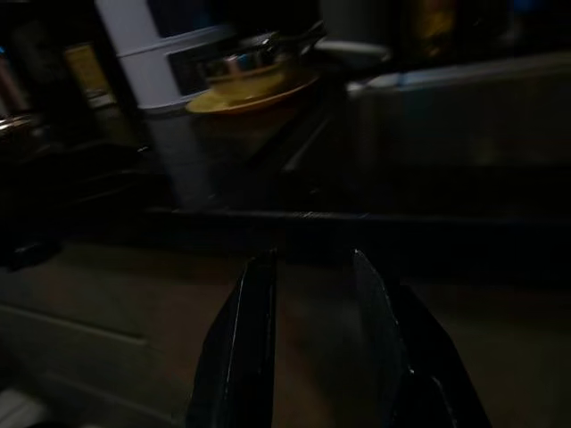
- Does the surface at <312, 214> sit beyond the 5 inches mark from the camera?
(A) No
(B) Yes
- B
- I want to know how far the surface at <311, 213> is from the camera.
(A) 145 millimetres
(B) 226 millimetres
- B
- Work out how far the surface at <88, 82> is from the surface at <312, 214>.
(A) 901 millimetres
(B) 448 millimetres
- A
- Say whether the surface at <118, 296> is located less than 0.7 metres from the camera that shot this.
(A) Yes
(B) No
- A
